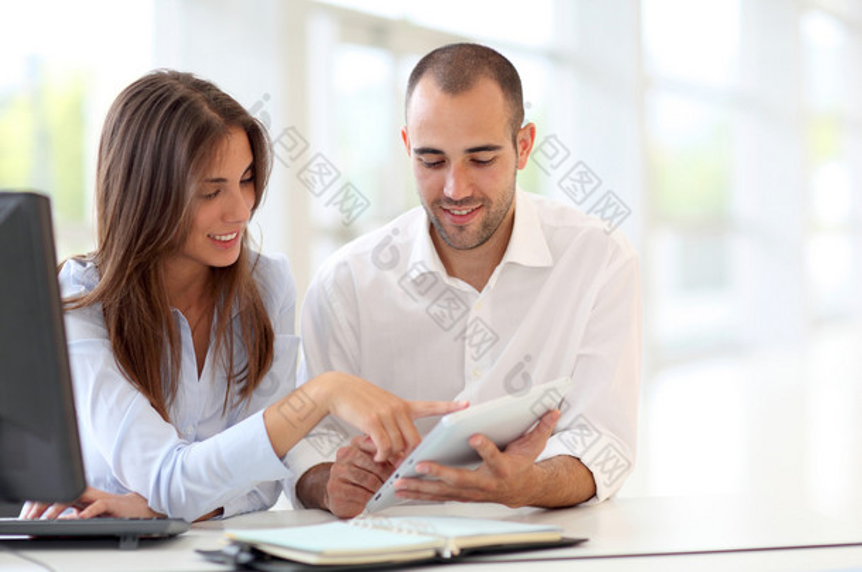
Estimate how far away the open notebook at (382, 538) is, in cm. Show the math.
Edges: (228, 541), (585, 541)
Real size ≈ 34.3 cm
Size in pixels = 585 − 228 = 357 px
Focal length ≈ 2820 px
Depth = focal length × real size / size in pixels = 2820 × 34.3 / 357 = 270.9 cm
